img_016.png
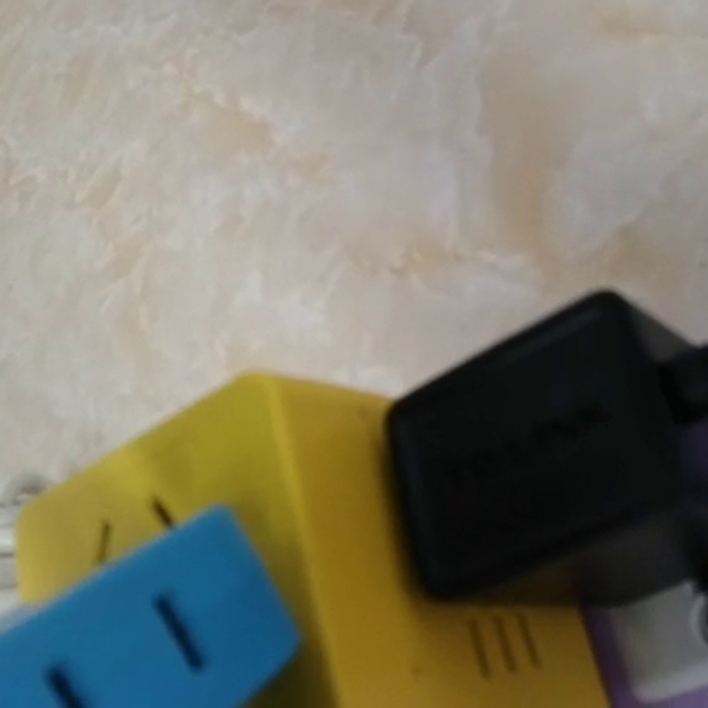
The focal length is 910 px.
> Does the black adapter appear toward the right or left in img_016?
right
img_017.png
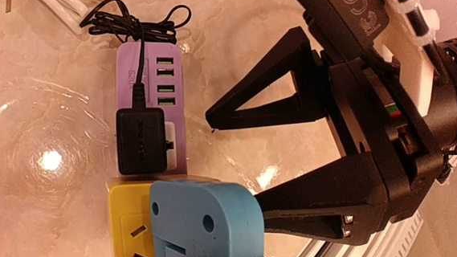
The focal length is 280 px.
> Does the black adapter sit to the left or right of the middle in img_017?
left
